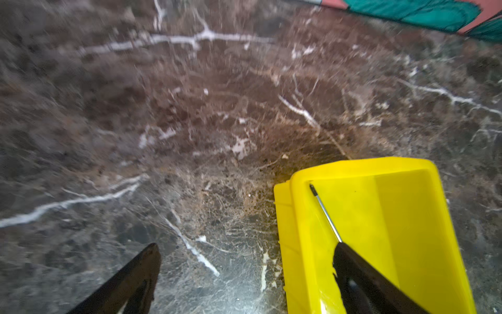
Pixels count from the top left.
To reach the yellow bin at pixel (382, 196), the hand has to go right.
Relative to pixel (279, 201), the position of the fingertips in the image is lower.
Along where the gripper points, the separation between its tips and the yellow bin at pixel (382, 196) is 13 cm.
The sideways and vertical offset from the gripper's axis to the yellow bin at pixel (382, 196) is 19 cm to the right and 8 cm down.
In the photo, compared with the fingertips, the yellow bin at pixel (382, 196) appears higher.
